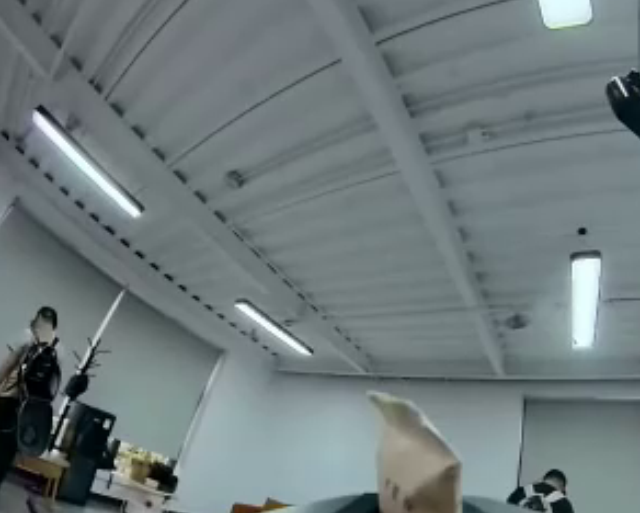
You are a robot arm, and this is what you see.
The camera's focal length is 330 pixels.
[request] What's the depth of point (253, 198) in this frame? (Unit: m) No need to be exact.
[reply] ~2.79 m
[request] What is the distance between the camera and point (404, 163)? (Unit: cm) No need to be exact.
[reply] ~181 cm
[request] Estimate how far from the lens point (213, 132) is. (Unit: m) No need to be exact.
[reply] ~2.40 m
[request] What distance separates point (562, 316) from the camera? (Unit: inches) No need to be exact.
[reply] ~96 in
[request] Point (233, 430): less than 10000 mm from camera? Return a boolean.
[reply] true
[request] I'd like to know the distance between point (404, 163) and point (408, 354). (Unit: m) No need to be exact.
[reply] ~2.92 m
